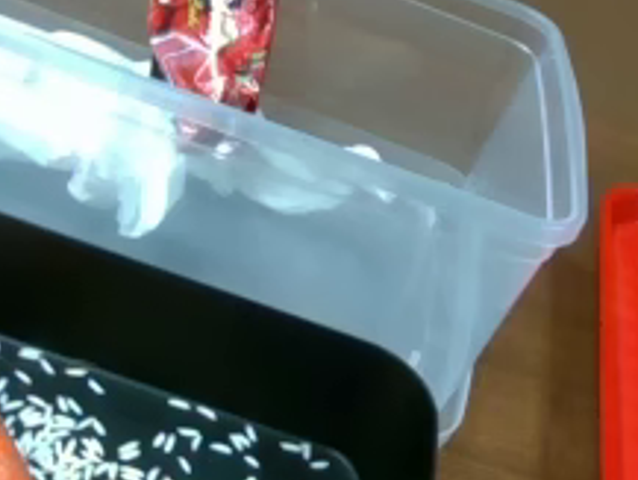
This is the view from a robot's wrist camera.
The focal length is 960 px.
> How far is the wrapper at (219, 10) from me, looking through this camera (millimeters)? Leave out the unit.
408
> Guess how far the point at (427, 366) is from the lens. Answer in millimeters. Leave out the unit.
323
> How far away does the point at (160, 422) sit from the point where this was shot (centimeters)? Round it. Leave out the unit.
31
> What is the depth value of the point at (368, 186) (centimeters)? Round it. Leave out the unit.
27
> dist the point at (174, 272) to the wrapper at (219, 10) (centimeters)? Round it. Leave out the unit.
14
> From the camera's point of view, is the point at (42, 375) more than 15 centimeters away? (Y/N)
Y.
